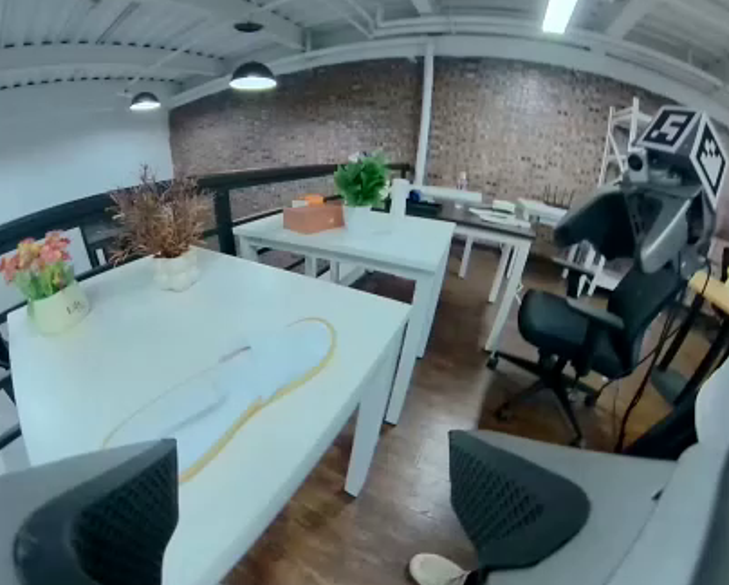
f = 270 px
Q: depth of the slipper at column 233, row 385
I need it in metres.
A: 0.33
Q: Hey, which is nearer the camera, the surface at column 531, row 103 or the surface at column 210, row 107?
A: surface at column 531, row 103
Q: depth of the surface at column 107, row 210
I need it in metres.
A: 0.58
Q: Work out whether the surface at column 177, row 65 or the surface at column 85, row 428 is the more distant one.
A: surface at column 177, row 65
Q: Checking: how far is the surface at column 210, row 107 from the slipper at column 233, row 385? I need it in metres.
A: 6.77
